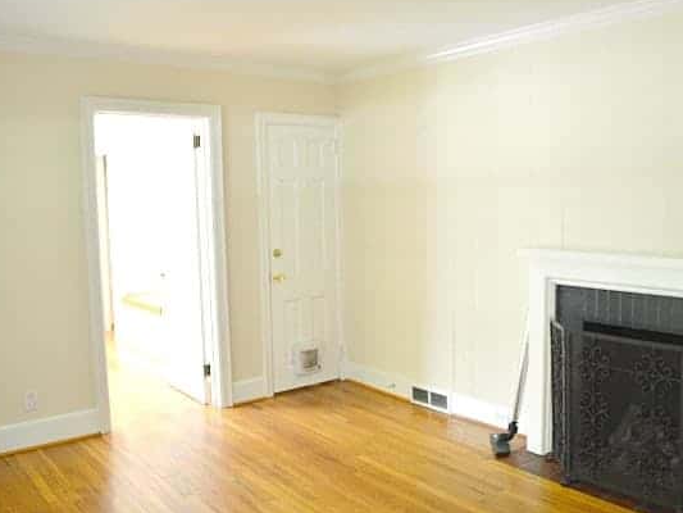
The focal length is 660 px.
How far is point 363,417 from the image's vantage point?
4.65m

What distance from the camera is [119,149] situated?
6517 mm

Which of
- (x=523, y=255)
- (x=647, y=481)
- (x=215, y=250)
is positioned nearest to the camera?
(x=647, y=481)

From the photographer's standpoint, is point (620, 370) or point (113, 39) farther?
point (113, 39)

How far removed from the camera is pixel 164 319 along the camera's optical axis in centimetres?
569

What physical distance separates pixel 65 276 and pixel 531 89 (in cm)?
311

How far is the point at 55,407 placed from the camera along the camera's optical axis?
14.0 feet

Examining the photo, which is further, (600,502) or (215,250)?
(215,250)

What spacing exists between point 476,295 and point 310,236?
4.98 ft

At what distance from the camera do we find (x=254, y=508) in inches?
131

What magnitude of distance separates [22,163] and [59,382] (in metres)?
1.38

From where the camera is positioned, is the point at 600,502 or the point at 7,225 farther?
the point at 7,225

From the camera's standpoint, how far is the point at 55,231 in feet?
13.8

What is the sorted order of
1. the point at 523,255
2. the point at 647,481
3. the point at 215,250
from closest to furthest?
1. the point at 647,481
2. the point at 523,255
3. the point at 215,250

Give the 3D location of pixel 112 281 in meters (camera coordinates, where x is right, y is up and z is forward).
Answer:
(-2.60, -0.28, 7.62)

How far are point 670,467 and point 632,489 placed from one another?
0.25 metres

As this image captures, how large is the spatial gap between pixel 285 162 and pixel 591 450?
2978 millimetres

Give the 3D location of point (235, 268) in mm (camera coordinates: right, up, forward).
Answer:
(-785, -90, 4936)

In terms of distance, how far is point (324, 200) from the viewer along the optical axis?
536 centimetres

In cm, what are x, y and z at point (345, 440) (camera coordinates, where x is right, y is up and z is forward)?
(3, -117, 423)

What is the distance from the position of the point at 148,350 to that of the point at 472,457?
138 inches

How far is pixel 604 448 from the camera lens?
3.39 m

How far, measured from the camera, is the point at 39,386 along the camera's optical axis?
4.21 m
